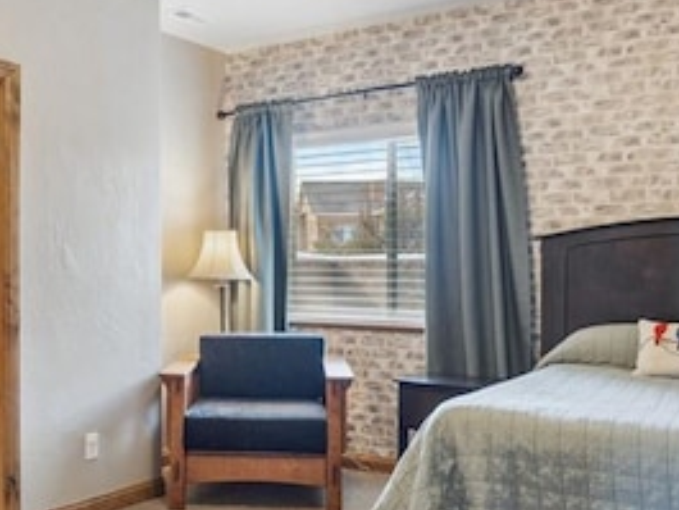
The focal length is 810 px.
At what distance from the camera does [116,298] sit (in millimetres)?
3965

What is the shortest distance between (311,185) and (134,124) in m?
1.39

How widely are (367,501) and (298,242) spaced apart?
5.66ft

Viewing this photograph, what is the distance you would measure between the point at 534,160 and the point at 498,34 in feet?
2.34

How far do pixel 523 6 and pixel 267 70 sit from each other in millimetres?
1594

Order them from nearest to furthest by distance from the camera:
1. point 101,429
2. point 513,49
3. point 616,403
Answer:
point 616,403 → point 101,429 → point 513,49

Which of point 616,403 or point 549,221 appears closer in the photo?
point 616,403

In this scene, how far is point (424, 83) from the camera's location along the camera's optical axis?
4709mm

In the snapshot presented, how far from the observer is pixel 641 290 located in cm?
405

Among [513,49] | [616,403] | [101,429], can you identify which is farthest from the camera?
[513,49]

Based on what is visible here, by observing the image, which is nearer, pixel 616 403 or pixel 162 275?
pixel 616 403

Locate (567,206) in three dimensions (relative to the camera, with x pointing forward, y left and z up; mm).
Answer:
(4403, -1133, 237)

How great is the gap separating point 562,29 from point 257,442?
8.54ft

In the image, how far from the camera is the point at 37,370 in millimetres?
3491

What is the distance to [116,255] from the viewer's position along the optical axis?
3974 mm

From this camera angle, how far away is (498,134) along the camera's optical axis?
4500 mm

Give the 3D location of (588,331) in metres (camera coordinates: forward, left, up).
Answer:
(3.90, -1.10, -0.36)

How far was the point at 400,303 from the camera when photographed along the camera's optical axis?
16.2ft

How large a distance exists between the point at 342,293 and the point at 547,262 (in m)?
1.29

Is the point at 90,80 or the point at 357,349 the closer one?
the point at 90,80

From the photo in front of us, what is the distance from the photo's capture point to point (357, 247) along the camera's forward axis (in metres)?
5.07

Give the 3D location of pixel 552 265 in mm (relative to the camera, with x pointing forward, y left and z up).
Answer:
(4341, -1049, -63)

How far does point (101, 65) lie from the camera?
3897 millimetres
